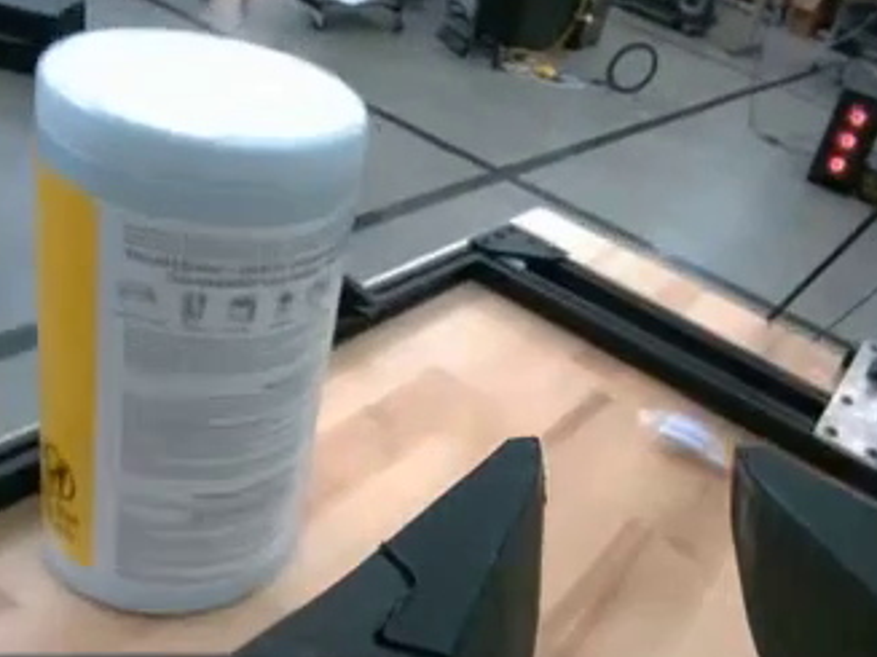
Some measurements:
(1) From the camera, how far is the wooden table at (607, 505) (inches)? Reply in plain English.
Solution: The wooden table at (607, 505) sits 19.5 inches from the camera.
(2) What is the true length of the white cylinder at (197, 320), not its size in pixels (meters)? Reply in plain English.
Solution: In the real world, the longest dimension of the white cylinder at (197, 320) is about 0.229 meters.
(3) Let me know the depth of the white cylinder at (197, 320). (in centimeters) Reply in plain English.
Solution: The range from the camera to the white cylinder at (197, 320) is 28.4 centimeters.
